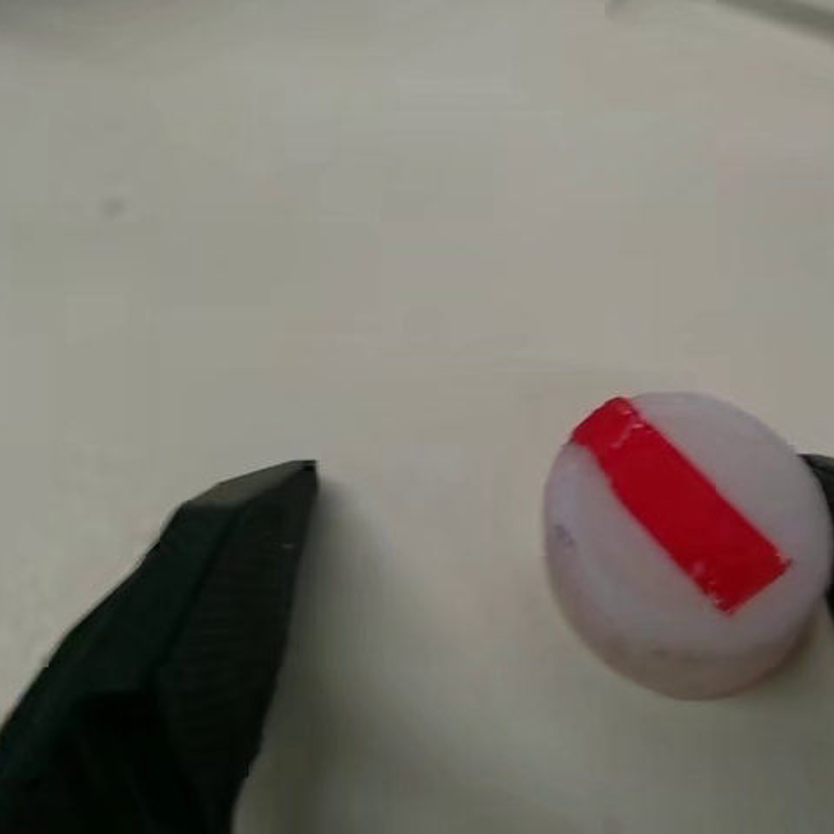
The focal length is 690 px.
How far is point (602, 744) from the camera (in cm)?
8.5
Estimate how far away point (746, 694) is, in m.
0.088
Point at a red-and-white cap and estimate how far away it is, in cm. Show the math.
Position in the image: (688, 539)
Opposite edges: (574, 431), (792, 648)
Apparent span = √((792 - 574)² + (648 - 431)²) = 308 px
Physical span ≈ 3.5 cm
Depth = focal length · physical span / apparent span = 690 · 3.5 / 308 = 7.8 cm
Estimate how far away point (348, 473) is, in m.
0.104
